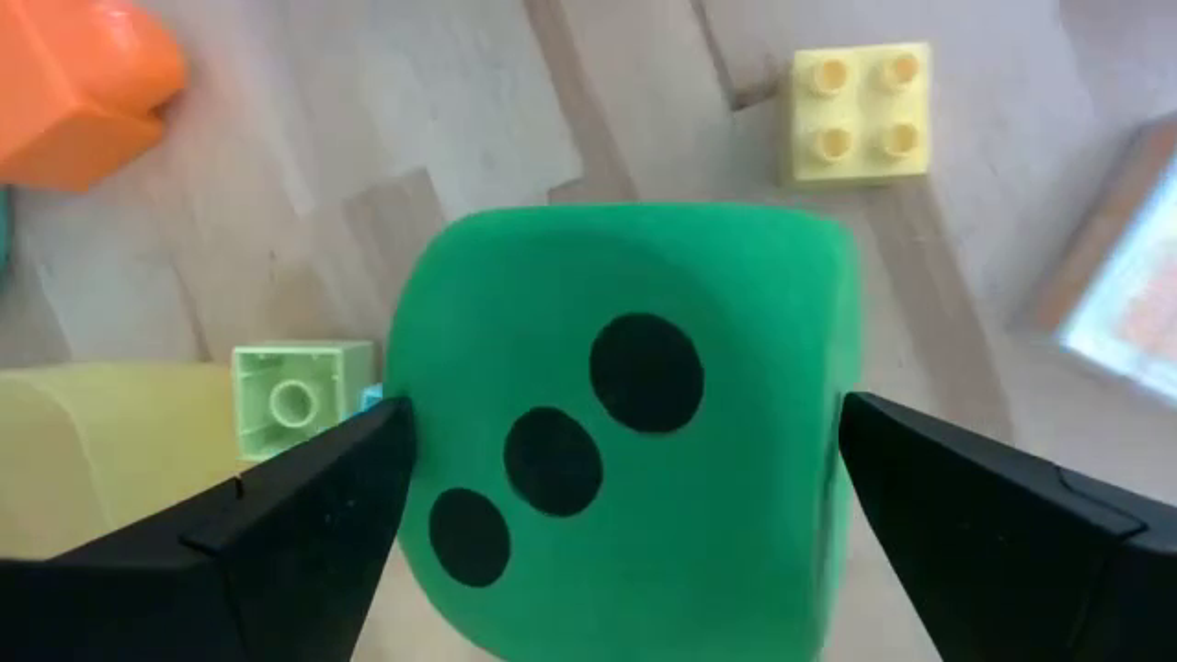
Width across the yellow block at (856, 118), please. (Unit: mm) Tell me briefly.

33 millimetres wide.

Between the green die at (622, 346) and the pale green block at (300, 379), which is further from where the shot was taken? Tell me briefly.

It would be the pale green block.

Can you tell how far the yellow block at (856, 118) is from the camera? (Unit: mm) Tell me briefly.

Roughly 143 millimetres from the viewpoint.

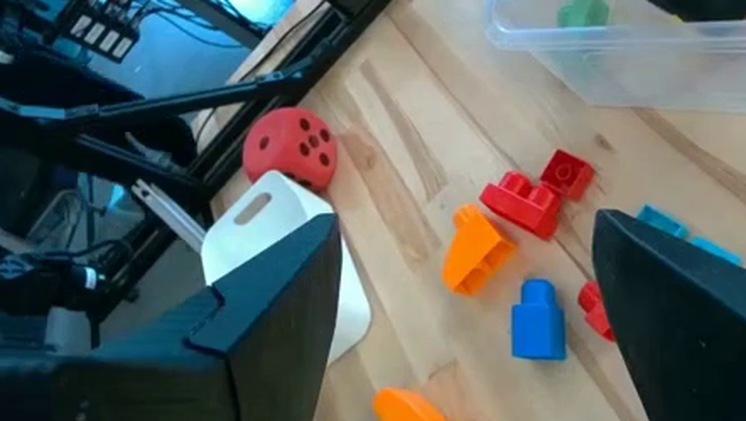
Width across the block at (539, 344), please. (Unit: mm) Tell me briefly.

38 millimetres wide.

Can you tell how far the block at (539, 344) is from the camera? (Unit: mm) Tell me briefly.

Roughly 405 millimetres from the viewpoint.

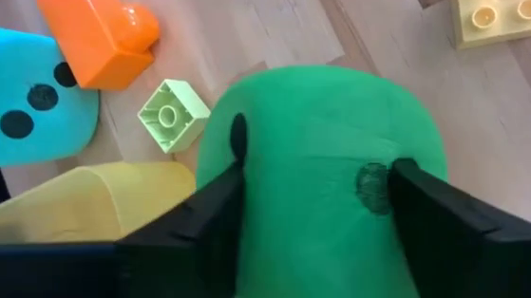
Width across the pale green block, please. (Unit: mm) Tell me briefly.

32 millimetres wide.

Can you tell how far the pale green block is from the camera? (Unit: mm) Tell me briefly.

Roughly 162 millimetres from the viewpoint.

